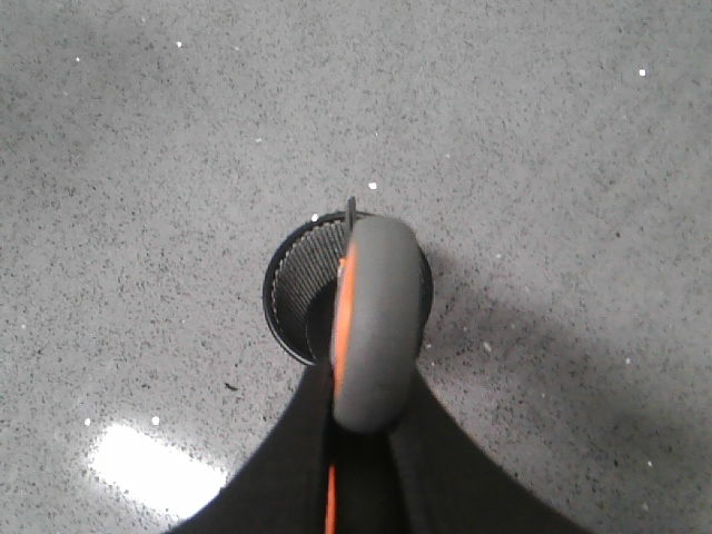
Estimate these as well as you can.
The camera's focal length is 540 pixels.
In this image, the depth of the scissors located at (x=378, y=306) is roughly 0.08 m.
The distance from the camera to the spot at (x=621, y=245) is 0.37 m.
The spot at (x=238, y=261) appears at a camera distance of 0.39 m.
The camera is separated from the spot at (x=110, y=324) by 0.38 m.
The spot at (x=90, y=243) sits 0.41 m from the camera.
